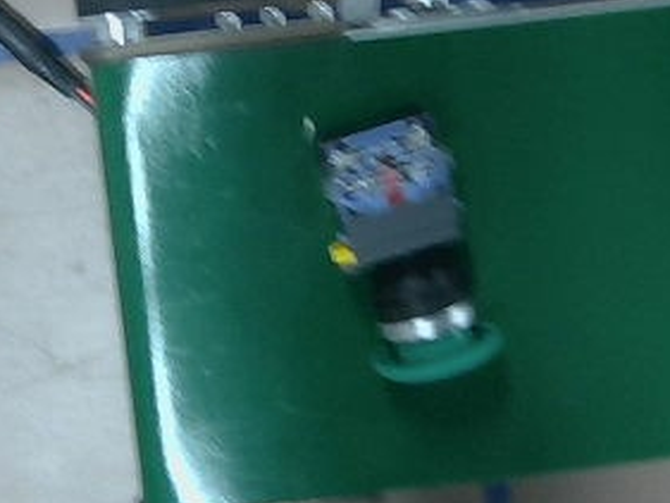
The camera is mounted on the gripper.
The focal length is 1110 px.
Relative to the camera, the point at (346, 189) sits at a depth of 36.7 cm.
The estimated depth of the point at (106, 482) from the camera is 48.3 cm.
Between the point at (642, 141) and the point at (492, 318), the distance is 8.0 cm.
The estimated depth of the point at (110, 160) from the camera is 38.0 cm.
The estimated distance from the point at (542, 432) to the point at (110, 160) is 18.1 cm.
